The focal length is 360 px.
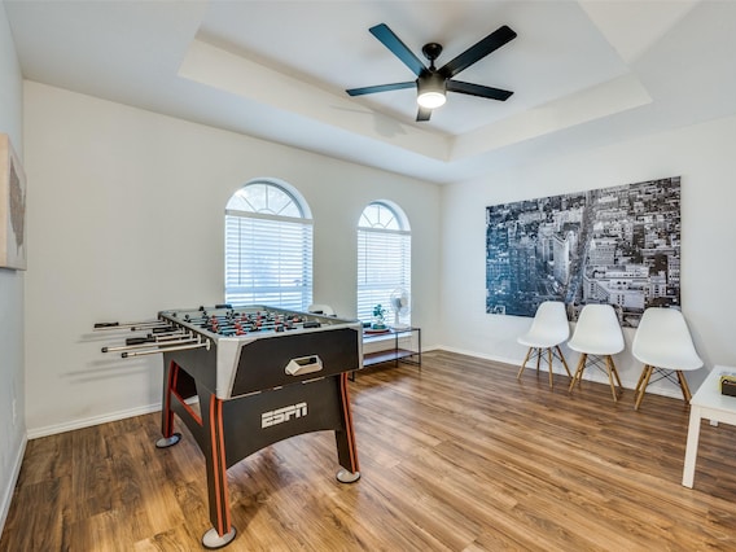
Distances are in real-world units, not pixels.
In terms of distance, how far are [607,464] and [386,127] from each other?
3.42m

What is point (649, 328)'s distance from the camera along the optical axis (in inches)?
133

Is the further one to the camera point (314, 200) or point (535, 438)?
point (314, 200)

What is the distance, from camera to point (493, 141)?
3.93 meters

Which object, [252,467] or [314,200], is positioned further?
[314,200]

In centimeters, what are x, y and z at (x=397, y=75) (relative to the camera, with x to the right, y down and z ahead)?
(25, -169, 303)

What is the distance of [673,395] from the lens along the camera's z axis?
3339mm

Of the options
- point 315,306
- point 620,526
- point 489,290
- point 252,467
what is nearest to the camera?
point 620,526

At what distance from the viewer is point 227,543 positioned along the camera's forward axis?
63.8 inches

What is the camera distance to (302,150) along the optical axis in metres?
4.09

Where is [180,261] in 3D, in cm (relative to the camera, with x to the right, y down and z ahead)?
(-168, -14, 331)

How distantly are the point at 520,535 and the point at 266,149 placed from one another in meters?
3.78

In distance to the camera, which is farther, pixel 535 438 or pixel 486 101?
pixel 486 101

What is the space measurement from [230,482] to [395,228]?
12.6ft

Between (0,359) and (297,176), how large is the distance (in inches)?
113

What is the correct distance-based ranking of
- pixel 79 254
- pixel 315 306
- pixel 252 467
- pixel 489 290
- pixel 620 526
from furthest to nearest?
pixel 489 290 → pixel 315 306 → pixel 79 254 → pixel 252 467 → pixel 620 526

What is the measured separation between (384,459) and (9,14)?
3.29 metres

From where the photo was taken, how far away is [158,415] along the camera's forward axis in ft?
10.2

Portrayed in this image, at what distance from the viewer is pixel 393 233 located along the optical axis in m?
5.13

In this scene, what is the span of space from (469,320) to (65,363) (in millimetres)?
4396

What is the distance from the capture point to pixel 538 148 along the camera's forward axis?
3888mm

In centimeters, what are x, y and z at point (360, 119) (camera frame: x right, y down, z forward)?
(-7, -155, 358)

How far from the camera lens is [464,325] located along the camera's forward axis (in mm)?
5202
